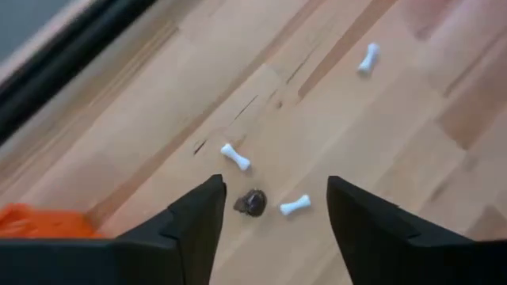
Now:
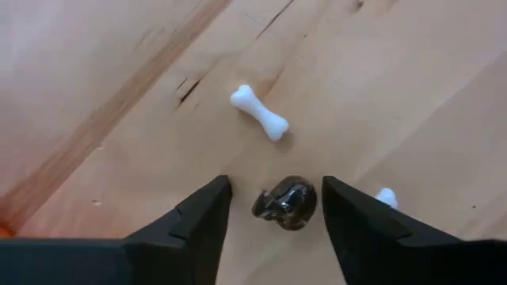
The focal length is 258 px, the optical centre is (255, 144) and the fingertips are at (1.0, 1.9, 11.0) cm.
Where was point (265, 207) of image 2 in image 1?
[240, 204]
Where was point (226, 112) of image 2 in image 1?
[218, 157]
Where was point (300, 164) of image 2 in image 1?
[258, 182]
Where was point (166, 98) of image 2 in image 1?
[188, 151]
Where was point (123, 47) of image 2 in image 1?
[168, 126]
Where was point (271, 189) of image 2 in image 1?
[243, 195]
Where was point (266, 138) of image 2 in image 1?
[239, 169]
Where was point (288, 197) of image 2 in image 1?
[251, 199]
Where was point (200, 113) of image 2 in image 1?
[205, 158]
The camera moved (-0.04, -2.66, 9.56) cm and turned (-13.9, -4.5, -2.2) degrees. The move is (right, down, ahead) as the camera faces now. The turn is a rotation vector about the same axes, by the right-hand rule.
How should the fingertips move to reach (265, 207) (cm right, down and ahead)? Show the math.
In image 1: (240, 204)
Lens distortion: small
With the camera's turn undone = (240, 204) rotated by (13.9, 4.5, 2.2) degrees = (259, 140)
Parallax in y = 140 − 207 = -67 px
Pixels from centre = 140 − 144 = -4 px
Depth = (focal length × move down − pixels from centre × move ahead) ÷ parallax = (258 × (-2.66) − (-4) × 9.56) ÷ (-67) = (-686.28 − (-38.24)) ÷ (-67) = -648.04 ÷ (-67) = 9.7 cm
Right of the camera = (x − centre x) × depth ÷ focal length = (265 − 255) × 9.7 ÷ 258 = 0.4 cm
Down from the camera = (y − centre y) × depth ÷ focal length = (207 − 144) × 9.7 ÷ 258 = 2.4 cm
From the fingertips = (right, down, depth) − fingertips = (0.4, 2.4, 9.7) − (1.0, 1.9, 11.0) = (-0.6, 0.5, -1.3) cm
Between the fingers? yes
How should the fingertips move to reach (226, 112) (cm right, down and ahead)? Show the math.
In image 1: (218, 157)
Lens distortion: small
With the camera's turn undone = (218, 157) rotated by (13.9, 4.5, 2.2) degrees = (239, 93)
Parallax in y = 93 − 112 = -19 px
Pixels from centre = 93 − 144 = -51 px
Depth = (focal length × move down − pixels from centre × move ahead) ÷ parallax = (258 × (-2.66) − (-51) × 9.56) ÷ (-19) = (-686.28 − (-487.56)) ÷ (-19) = -198.72 ÷ (-19) = 10.5 cm
Right of the camera = (x − centre x) × depth ÷ focal length = (226 − 255) × 10.5 ÷ 258 = -1.2 cm
Down from the camera = (y − centre y) × depth ÷ focal length = (112 − 144) × 10.5 ÷ 258 = -1.3 cm
From the fingertips = (right, down, depth) − fingertips = (-1.2, -1.3, 10.5) − (1.0, 1.9, 11.0) = (-2.2, -3.2, -0.5) cm
Between the fingers? no
